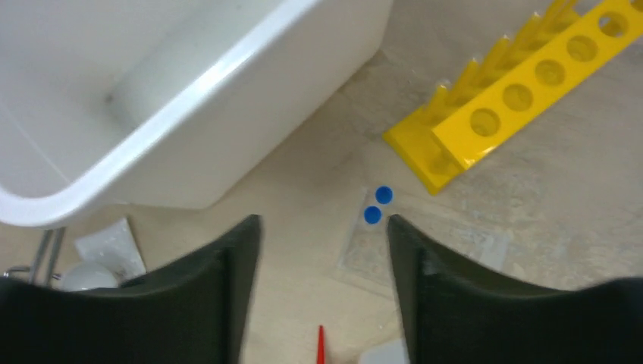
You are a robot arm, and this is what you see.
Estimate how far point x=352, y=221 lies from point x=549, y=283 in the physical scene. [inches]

Approximately 7.5 inches.

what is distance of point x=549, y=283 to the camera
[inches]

Approximately 11.8 inches.

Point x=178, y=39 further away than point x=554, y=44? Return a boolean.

True

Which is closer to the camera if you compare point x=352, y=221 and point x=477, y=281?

Point x=477, y=281.

